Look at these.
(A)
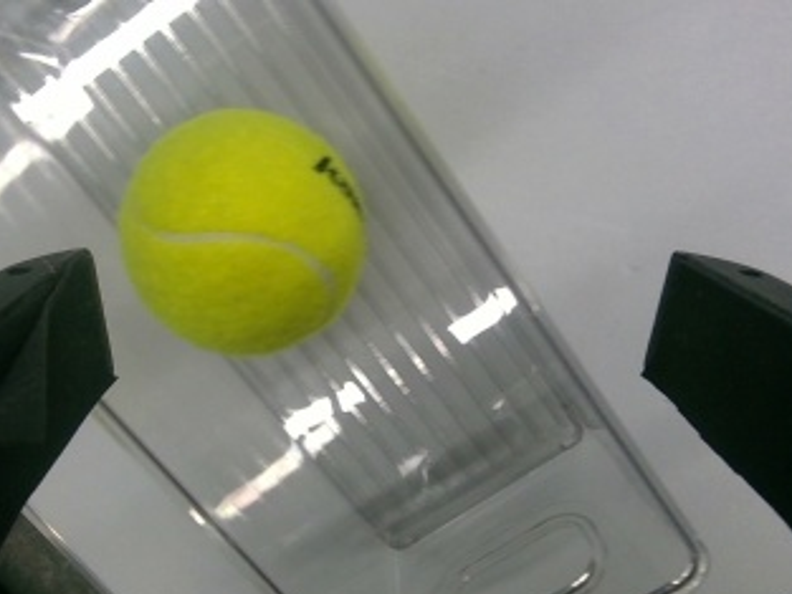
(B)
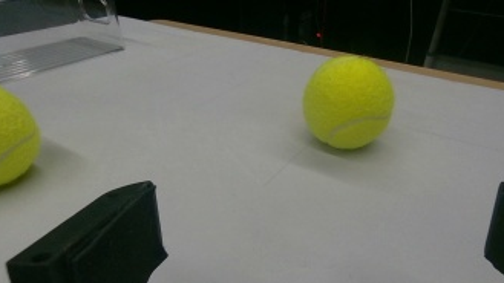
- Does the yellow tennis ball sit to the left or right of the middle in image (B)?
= right
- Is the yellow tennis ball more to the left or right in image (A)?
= left
